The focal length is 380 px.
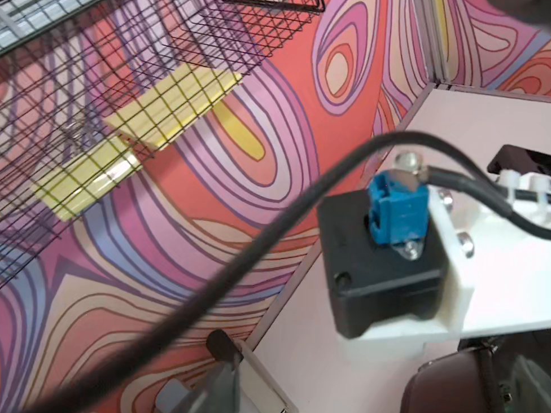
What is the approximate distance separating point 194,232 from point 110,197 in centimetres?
11.0

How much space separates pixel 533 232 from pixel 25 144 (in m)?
0.425

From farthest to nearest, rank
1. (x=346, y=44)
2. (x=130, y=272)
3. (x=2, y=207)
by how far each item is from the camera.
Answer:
(x=346, y=44), (x=130, y=272), (x=2, y=207)

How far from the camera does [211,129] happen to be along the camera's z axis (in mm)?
513

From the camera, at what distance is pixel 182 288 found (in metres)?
0.546

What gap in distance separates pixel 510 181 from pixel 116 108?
40.7 cm

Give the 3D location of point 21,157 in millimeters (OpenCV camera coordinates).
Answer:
(-217, -45, 405)

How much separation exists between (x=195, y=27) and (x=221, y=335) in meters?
0.370

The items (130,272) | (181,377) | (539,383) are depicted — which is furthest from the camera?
(181,377)

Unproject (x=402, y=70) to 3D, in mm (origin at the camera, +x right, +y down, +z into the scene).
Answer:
(260, -263, 724)

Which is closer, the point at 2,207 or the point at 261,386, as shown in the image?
the point at 2,207

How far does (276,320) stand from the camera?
602 millimetres

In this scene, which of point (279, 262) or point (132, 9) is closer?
point (132, 9)

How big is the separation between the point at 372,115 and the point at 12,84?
516mm

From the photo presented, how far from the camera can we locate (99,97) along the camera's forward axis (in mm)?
426

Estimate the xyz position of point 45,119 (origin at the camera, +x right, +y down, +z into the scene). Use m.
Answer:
(-0.201, -0.078, 0.406)

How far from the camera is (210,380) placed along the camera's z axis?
98 millimetres

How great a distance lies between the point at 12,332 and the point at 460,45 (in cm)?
79.8

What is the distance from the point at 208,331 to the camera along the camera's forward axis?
0.584m

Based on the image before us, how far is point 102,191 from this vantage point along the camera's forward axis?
9.96 inches

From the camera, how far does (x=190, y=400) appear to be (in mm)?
91

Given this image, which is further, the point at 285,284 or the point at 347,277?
the point at 285,284

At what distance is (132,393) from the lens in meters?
0.536
